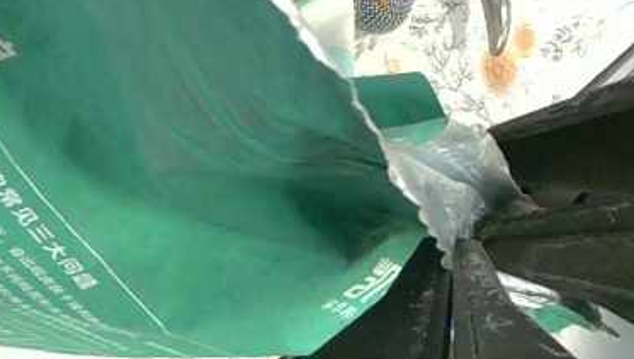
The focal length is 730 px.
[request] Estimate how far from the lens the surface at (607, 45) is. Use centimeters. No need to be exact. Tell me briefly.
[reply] The surface at (607, 45) appears at a camera distance of 65 cm.
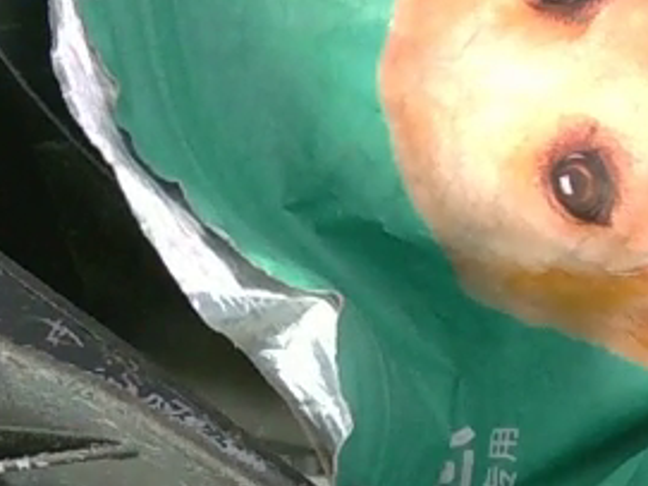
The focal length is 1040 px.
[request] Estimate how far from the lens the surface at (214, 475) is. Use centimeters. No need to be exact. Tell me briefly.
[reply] The surface at (214, 475) appears at a camera distance of 15 cm.
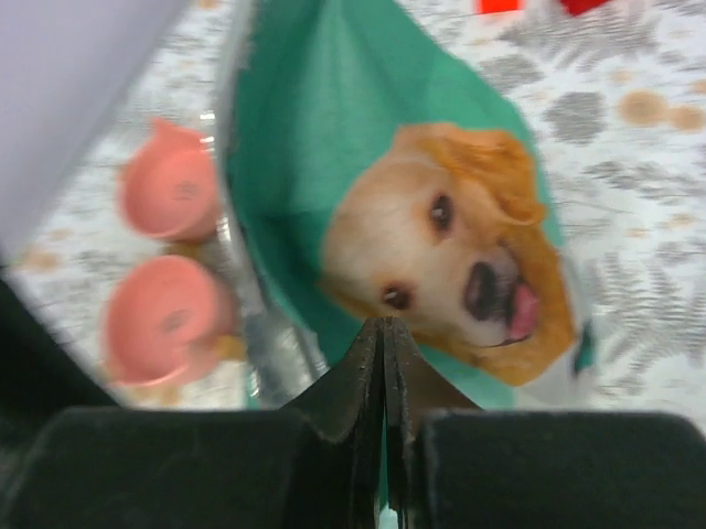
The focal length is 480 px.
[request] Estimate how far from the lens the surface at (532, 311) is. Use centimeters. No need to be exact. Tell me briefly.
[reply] The surface at (532, 311) appears at a camera distance of 18 cm.
